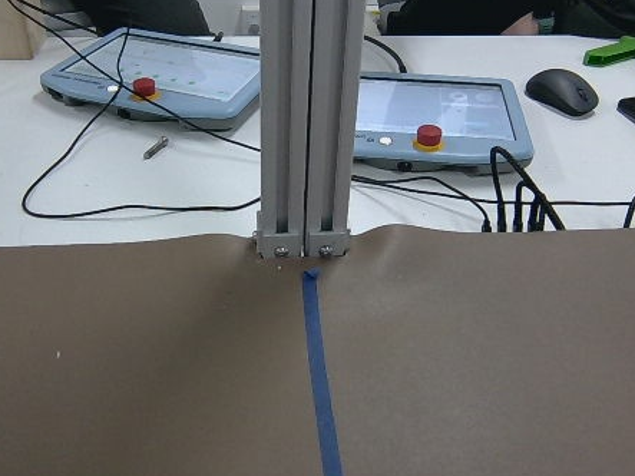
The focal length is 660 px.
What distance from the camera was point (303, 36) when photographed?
0.39 meters

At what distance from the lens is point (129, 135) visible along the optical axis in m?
0.84

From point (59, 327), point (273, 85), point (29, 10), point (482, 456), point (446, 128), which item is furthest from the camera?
point (29, 10)

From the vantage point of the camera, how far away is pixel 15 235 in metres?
0.67

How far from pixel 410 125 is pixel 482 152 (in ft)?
0.33

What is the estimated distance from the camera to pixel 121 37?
3.308ft

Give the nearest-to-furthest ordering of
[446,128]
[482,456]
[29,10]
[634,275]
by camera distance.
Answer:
[482,456] → [634,275] → [446,128] → [29,10]

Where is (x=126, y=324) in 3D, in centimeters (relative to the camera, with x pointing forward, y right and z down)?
(43.4, -12.5, 5.7)

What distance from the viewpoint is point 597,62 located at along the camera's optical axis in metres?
1.06

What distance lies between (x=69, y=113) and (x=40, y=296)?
49.5 centimetres

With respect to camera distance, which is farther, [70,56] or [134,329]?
[70,56]

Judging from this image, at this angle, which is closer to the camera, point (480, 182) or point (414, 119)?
point (480, 182)

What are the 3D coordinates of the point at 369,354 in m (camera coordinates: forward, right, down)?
(0.423, 0.033, 0.074)

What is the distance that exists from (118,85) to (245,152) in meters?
0.21

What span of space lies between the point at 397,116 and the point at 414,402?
1.685 feet

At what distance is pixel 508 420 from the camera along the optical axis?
38.9 centimetres

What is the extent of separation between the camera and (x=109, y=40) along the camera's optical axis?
3.286ft

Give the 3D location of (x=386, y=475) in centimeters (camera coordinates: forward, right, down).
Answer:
(35.7, 3.7, 12.6)

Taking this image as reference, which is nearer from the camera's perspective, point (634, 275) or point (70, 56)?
point (634, 275)

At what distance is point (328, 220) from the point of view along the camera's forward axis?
47.5 cm

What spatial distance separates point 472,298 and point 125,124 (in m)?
0.57

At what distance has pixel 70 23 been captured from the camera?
1.14m

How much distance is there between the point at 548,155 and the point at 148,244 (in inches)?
21.78
